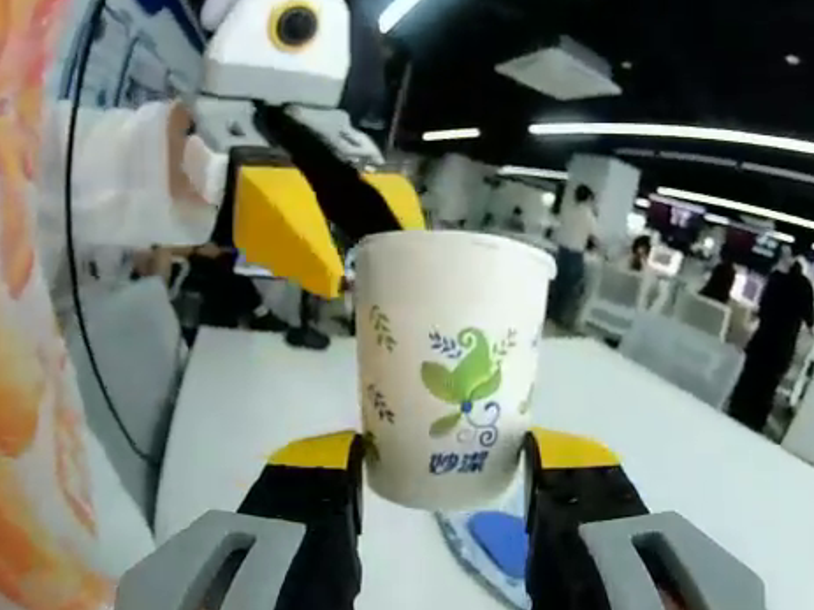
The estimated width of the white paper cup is 48 mm.
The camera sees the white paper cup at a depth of 87 mm.
